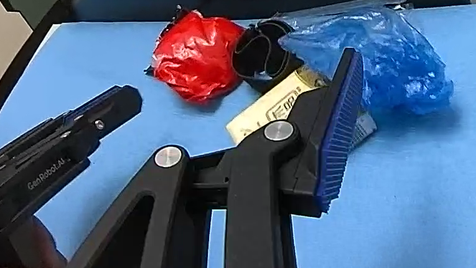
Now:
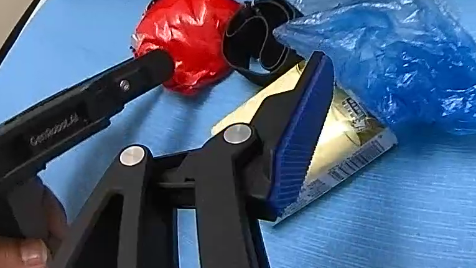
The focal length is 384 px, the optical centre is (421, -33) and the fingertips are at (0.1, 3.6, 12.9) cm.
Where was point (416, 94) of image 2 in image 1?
[385, 81]
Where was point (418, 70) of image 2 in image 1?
[386, 63]
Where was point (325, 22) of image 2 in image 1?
[316, 32]
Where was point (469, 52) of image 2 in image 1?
[424, 49]
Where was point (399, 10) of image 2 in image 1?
[371, 20]
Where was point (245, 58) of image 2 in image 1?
[251, 70]
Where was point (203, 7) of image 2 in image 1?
[213, 31]
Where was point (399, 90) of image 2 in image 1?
[372, 78]
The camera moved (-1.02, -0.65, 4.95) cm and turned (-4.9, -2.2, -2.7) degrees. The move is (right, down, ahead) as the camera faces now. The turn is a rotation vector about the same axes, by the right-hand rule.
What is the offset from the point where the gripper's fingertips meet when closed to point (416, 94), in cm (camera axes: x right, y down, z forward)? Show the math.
In image 1: (385, 81)
Lens distortion: small
With the camera's turn undone = (385, 81) rotated by (4.9, 2.2, 2.7) degrees = (396, 44)
Disparity in y = 44 - 94 = -50 px
Pixels from centre = 44 - (-33) = 77 px
Depth = (focal length × move down - pixels from centre × move ahead) / disparity = (384 × (-0.65) - 77 × 4.95) / (-50) = (-249.6 - 381.15) / (-50) = -630.75 / (-50) = 12.6 cm
Right of the camera = (x - centre x) × depth / focal length = (416 - 421) × 12.6 / 384 = -0.2 cm
Down from the camera = (y - centre y) × depth / focal length = (94 - (-33)) × 12.6 / 384 = 4.2 cm
From the fingertips = (right, down, depth) - fingertips = (-0.2, 4.2, 12.6) - (0.1, 3.6, 12.9) = (-0.3, 0.6, -0.3) cm
Between the fingers? yes
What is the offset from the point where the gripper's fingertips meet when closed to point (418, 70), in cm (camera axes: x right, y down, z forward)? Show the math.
In image 1: (386, 63)
Lens distortion: small
With the camera's turn undone = (386, 63) rotated by (4.9, 2.2, 2.7) degrees = (398, 27)
Disparity in y = 27 - 70 = -43 px
Pixels from centre = 27 - (-33) = 60 px
Depth = (focal length × move down - pixels from centre × move ahead) / disparity = (384 × (-0.65) - 60 × 4.95) / (-43) = (-249.6 - 297) / (-43) = -546.6 / (-43) = 12.7 cm
Right of the camera = (x - centre x) × depth / focal length = (418 - 421) × 12.7 / 384 = -0.1 cm
Down from the camera = (y - centre y) × depth / focal length = (70 - (-33)) × 12.7 / 384 = 3.4 cm
From the fingertips = (right, down, depth) - fingertips = (-0.1, 3.4, 12.7) - (0.1, 3.6, 12.9) = (-0.2, -0.2, -0.2) cm
Between the fingers? yes
